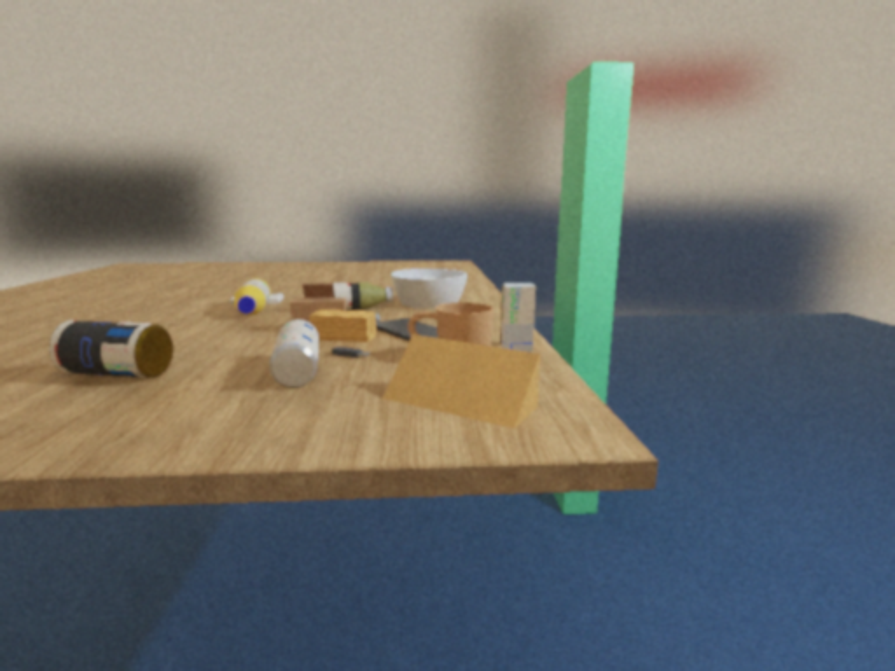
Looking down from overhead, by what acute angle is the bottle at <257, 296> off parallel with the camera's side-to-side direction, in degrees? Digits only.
78
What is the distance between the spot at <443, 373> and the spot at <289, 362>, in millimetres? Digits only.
177
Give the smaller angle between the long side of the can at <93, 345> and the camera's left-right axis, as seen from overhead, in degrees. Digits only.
10
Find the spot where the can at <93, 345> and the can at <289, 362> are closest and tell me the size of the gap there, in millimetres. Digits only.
124
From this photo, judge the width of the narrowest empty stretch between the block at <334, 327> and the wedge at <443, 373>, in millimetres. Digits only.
199
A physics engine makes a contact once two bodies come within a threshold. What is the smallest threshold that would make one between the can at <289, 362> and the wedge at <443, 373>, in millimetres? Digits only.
90
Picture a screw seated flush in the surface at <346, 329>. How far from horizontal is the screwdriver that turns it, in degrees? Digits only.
0
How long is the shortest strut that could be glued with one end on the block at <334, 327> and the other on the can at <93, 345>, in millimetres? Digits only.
201
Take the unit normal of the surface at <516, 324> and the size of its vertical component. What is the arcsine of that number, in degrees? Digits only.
0
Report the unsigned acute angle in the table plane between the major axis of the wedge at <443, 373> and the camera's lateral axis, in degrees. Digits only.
30
